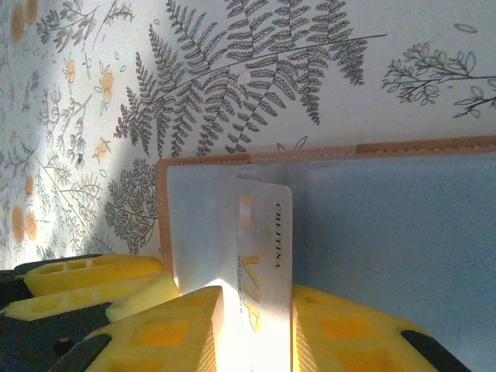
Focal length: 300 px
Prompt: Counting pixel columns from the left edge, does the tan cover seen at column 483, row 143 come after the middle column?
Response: yes

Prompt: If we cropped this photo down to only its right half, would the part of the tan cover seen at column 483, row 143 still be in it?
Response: yes

